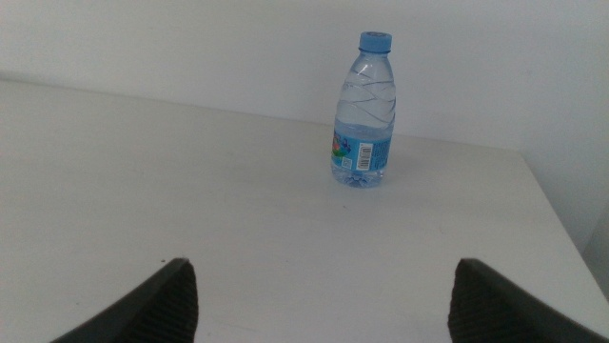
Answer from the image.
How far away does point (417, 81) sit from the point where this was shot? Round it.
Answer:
Around 24 inches.
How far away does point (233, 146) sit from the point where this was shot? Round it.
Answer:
Around 22 inches.
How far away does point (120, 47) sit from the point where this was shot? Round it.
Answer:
Around 26 inches.
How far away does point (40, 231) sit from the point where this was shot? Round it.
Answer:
Around 15 inches.
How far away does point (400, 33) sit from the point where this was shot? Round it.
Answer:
Around 23 inches.
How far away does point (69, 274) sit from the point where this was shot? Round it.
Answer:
Around 13 inches.
